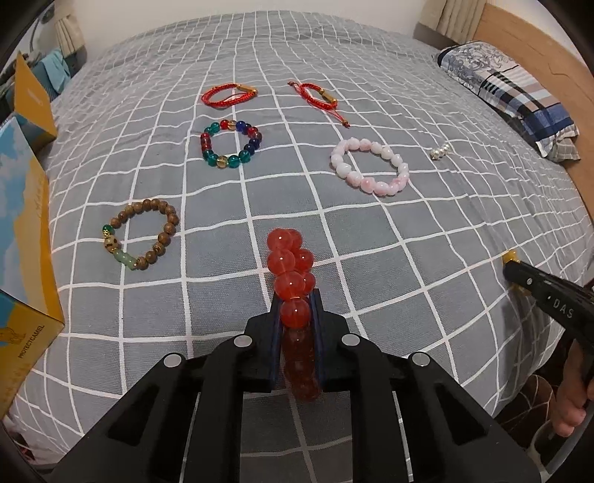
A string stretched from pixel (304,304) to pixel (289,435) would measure 7.3 cm.
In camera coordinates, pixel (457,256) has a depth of 14.8 cm.
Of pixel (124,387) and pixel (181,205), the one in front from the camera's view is pixel (124,387).
